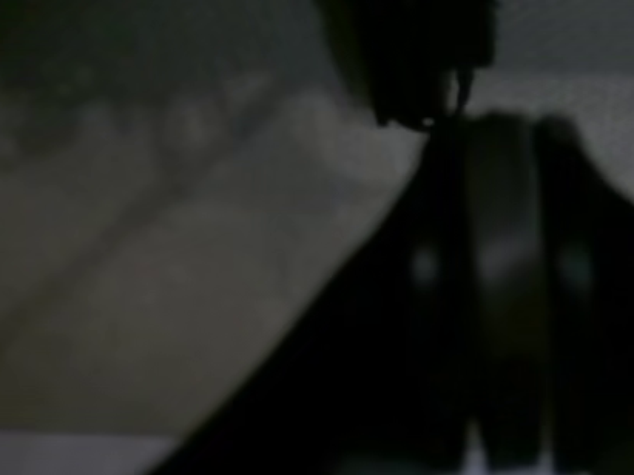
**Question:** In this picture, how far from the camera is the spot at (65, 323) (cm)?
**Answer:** 102.4cm

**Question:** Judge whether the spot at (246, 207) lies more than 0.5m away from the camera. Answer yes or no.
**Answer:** yes

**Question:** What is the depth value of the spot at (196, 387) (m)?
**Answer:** 1.083m

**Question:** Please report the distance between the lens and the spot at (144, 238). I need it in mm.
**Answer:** 918mm

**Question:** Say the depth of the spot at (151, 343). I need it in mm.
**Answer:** 1034mm

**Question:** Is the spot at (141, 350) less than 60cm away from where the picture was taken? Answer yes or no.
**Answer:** no

